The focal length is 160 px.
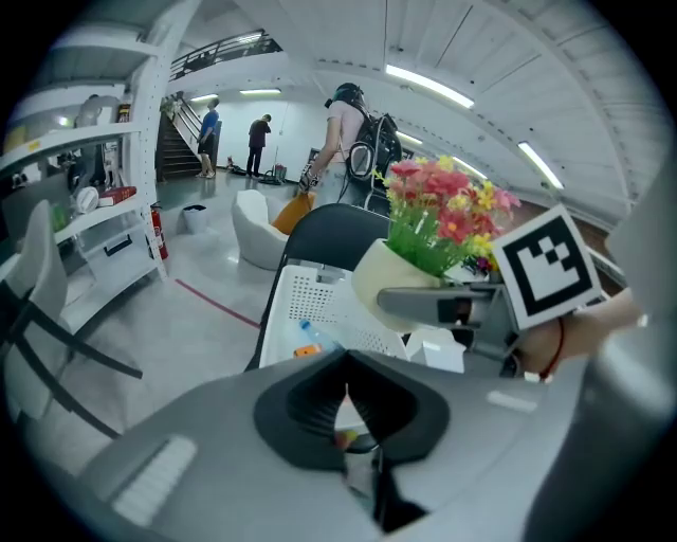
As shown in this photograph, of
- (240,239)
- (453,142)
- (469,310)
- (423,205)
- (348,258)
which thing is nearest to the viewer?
(469,310)

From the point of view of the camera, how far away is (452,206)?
114 mm

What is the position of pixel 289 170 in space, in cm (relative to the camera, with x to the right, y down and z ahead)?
(-141.1, -260.8, 362.6)

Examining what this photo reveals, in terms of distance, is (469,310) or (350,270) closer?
(469,310)

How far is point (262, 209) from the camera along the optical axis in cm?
135.6

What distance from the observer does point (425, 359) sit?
498mm

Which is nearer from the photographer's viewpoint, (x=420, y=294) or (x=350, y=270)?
(x=420, y=294)

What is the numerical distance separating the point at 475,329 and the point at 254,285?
4.174ft

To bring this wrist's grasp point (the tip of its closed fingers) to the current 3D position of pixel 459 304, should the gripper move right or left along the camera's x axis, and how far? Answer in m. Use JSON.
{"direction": "right", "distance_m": 0.085}

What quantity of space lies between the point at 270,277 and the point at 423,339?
4.406 feet

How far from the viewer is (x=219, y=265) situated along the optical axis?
113.1 cm

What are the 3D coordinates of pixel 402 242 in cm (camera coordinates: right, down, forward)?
(6.6, -3.2, 17.2)

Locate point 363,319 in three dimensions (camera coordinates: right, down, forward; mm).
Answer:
(58, 141, 457)

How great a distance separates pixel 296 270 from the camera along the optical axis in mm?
399

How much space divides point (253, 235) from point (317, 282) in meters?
0.901

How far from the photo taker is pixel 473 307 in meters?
0.104

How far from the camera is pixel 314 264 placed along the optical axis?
44.2cm

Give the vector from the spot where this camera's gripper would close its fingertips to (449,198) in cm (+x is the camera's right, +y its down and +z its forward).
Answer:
(8.1, -11.5, 0.4)

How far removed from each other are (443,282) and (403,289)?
45mm

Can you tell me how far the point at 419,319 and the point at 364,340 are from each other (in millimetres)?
327

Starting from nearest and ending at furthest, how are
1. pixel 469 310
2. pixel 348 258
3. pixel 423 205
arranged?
pixel 469 310
pixel 423 205
pixel 348 258

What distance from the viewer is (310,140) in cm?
319.8

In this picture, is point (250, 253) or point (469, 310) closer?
point (469, 310)

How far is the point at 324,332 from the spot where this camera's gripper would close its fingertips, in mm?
423

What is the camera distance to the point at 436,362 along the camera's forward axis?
0.491m

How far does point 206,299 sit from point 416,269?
122.0 cm

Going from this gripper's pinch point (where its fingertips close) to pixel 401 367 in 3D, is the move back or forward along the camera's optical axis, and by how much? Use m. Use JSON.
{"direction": "back", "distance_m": 0.034}
